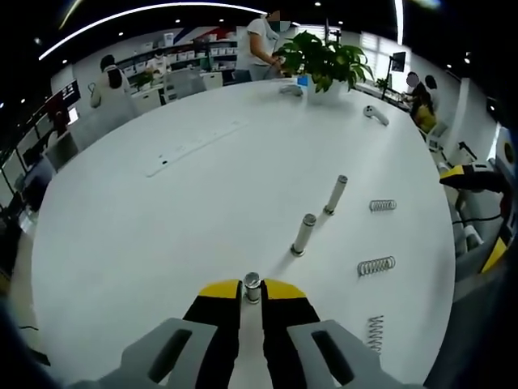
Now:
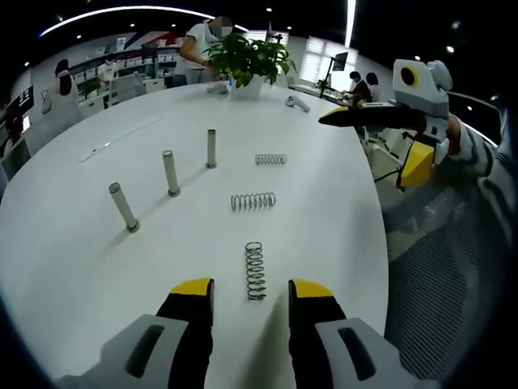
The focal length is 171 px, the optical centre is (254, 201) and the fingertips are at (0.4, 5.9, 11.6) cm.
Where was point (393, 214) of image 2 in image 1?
[464, 266]
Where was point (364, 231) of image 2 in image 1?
[443, 287]
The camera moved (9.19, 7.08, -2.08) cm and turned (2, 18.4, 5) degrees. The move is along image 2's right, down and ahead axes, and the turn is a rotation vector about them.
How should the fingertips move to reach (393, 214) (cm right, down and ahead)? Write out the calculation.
Match in image 1: (464, 266)
Lens distortion: too large to triangulate
Estimated depth ~ 22.4 cm
Right of the camera ~ 24.3 cm
Down from the camera ~ 2.3 cm
From the fingertips = (right, down, depth) - fingertips = (24.3, 2.3, 22.4) - (0.4, 5.9, 11.6) = (23.9, -3.6, 10.8) cm
Between the fingers? no
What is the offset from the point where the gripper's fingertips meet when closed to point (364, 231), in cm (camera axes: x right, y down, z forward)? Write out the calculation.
Match in image 1: (443, 287)
Lens distortion: too large to triangulate
Estimated depth ~ 20.0 cm
Right of the camera ~ 15.4 cm
Down from the camera ~ 4.2 cm
From the fingertips = (right, down, depth) - fingertips = (15.4, 4.2, 20.0) - (0.4, 5.9, 11.6) = (15.0, -1.7, 8.4) cm
Between the fingers? no
